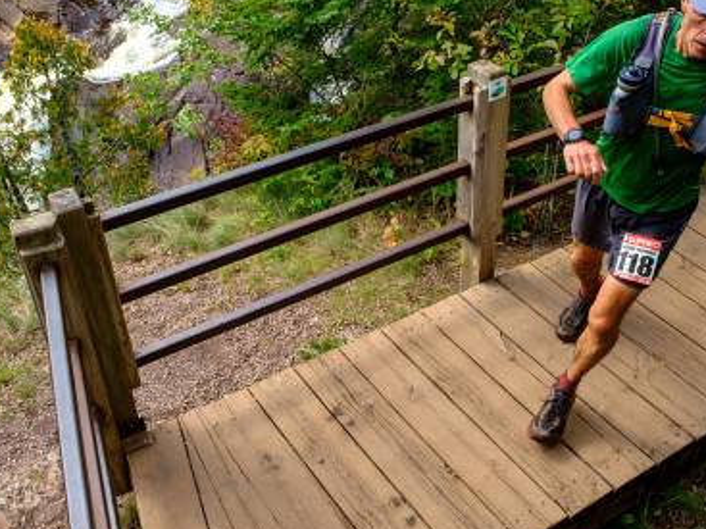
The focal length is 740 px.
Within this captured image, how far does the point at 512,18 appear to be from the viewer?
6.16m

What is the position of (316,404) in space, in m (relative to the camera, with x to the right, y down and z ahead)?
(-0.19, 0.71, 3.78)

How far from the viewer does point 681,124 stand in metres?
2.96

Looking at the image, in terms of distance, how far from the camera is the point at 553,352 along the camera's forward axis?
3978mm

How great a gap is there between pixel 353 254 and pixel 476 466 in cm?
339

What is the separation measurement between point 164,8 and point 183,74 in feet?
26.7

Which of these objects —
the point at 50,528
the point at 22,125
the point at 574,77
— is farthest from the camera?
the point at 22,125

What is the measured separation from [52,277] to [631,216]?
2.40m

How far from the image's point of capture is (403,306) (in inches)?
224

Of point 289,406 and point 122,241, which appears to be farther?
point 122,241

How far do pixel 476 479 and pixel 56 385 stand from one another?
195 centimetres

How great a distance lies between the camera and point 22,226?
8.35 feet

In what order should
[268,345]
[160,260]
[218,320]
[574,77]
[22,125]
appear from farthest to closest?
[22,125] → [160,260] → [268,345] → [218,320] → [574,77]

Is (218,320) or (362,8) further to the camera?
(362,8)

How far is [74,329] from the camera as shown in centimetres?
293

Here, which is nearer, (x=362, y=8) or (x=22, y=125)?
(x=362, y=8)

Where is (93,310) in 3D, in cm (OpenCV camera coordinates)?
(-114, 20, 321)

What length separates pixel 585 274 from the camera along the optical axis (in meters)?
3.91

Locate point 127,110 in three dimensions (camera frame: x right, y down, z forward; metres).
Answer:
(-4.04, -2.76, 13.01)

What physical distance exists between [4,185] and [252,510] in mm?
8815

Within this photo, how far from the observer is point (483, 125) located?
389cm

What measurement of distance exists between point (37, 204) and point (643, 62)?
1089 cm

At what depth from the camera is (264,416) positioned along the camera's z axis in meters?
3.75
